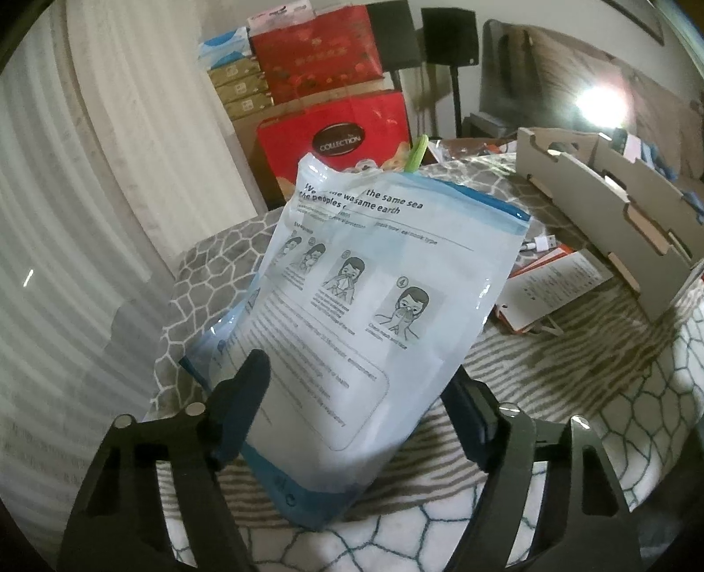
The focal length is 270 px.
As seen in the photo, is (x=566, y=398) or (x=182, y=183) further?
(x=182, y=183)

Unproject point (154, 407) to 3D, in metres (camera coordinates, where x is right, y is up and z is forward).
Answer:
(-0.170, -0.106, 0.174)

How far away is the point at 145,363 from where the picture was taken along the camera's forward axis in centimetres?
33.0

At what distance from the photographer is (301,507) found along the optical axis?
10.3 cm

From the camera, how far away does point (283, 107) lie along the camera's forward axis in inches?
21.30

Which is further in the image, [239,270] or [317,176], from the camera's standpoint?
[239,270]

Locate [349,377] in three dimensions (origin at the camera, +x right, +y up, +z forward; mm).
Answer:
(-1, -39, 112)

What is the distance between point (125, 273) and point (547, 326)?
1.543 feet

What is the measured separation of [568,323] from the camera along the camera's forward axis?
148 mm

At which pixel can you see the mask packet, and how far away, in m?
(366,286), 0.126 m

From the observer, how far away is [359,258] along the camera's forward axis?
5.36 inches

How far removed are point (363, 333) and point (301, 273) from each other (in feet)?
0.192

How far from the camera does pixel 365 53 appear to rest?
473 mm

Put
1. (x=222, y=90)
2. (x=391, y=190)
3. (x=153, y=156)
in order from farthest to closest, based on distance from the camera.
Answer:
(x=222, y=90)
(x=153, y=156)
(x=391, y=190)

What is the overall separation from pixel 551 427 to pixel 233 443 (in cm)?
10.2

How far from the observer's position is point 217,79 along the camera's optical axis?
1.518ft

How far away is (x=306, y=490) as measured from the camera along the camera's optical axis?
0.343ft

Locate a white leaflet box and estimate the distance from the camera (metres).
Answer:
(552, 286), 0.164 metres

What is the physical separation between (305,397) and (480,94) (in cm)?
125.6
